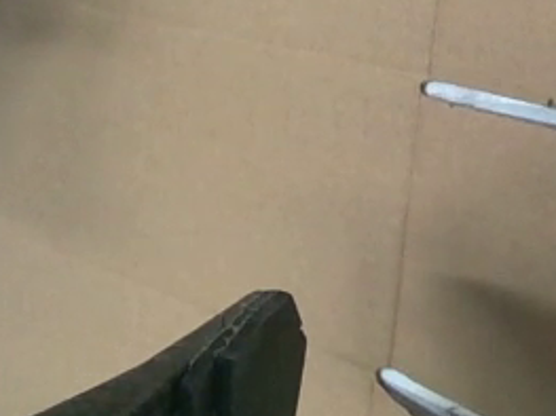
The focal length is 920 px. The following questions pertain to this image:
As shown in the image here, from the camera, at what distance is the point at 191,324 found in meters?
0.213

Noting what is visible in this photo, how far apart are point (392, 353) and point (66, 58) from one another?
104 mm

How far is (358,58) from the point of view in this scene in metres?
0.174

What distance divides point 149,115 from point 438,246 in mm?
75

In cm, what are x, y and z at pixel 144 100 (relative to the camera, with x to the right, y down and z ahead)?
(-2.7, -2.3, 21.2)

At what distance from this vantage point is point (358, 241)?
0.182m

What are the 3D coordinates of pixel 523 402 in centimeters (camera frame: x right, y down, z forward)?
(4.4, 3.6, 16.3)

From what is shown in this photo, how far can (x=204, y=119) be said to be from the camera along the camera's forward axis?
0.662ft

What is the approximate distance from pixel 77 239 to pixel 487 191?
4.37 inches

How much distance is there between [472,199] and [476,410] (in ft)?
0.133

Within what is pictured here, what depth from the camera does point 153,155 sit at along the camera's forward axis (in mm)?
213

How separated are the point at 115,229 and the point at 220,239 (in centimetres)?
3.3

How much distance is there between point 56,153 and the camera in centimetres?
23.5

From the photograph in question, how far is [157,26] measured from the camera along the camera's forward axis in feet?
0.678

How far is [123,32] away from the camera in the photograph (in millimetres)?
213

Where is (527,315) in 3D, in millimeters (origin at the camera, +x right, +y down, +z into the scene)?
(44, 19, 160)

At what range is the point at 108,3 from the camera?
215mm
